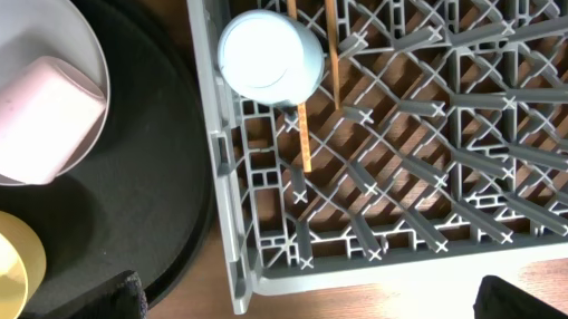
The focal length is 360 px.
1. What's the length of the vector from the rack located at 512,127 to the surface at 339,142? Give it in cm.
16.7
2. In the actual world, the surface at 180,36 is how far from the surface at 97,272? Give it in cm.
25.1
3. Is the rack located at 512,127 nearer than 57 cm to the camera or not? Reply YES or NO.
YES
